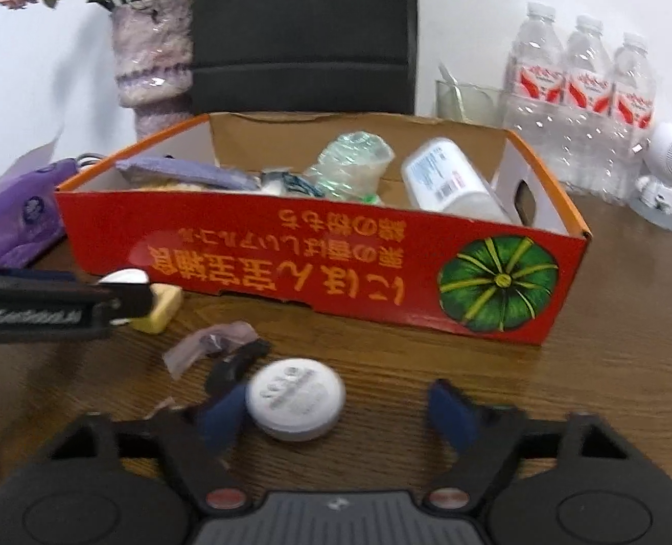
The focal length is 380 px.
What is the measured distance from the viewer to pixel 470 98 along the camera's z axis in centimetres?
41.2

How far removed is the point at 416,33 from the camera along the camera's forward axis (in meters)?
0.35

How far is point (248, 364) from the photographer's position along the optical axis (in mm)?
173

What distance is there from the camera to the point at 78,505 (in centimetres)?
4.3

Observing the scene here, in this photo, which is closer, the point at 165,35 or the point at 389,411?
the point at 389,411

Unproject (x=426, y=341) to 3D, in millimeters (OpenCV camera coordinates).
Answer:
(47, 36, 193)

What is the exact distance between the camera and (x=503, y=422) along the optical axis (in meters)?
0.08

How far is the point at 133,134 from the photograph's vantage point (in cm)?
58.5

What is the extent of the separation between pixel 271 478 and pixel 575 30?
0.53 m

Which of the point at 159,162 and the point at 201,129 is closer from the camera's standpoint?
the point at 159,162

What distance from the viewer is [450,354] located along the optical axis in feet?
0.61

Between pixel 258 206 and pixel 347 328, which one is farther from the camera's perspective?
pixel 347 328

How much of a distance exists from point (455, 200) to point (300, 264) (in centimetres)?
8.3

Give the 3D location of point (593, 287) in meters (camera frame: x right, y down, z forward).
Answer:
(0.191, 0.008, 0.235)

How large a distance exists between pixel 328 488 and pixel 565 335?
0.16m

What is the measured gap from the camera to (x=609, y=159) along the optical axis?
0.37 m

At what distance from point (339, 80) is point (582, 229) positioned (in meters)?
0.29
